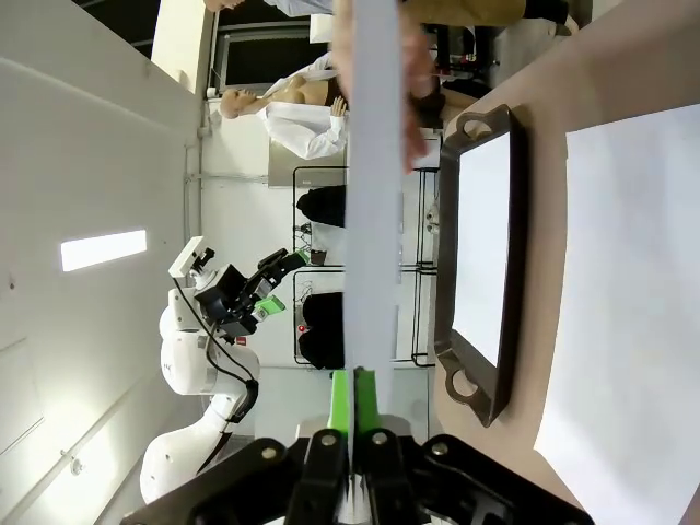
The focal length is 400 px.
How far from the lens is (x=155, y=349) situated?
321.8 centimetres

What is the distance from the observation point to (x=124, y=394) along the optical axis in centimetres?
258.7

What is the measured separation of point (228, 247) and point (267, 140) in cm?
130.2

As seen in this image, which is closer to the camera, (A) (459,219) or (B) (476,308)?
(B) (476,308)

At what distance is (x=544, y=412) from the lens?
359 millimetres

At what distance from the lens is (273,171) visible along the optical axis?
426.6 centimetres

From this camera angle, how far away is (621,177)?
24.4 centimetres

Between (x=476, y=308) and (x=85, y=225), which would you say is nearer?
(x=476, y=308)

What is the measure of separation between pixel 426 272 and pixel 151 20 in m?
4.444

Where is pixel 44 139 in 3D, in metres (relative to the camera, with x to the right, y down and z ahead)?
(-1.782, -0.788, 1.677)

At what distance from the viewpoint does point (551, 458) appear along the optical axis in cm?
33.1

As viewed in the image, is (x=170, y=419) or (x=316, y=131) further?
(x=170, y=419)

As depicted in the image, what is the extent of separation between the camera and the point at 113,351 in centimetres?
251.1

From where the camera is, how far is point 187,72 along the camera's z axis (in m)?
3.763

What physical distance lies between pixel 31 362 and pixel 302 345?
10.180 feet

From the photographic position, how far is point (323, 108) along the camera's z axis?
73.96 inches

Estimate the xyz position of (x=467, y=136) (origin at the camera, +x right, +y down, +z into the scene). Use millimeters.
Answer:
(174, -212, 558)

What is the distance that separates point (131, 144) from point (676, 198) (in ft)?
11.162

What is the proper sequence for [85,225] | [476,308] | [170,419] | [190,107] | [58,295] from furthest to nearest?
[190,107]
[170,419]
[85,225]
[58,295]
[476,308]

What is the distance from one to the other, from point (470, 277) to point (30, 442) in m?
2.278

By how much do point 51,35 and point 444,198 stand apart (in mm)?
2440

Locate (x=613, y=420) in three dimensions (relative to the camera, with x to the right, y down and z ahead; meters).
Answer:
(0.204, 0.113, 0.247)

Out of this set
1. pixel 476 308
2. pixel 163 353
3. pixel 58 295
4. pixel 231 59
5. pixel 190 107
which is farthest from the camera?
pixel 231 59
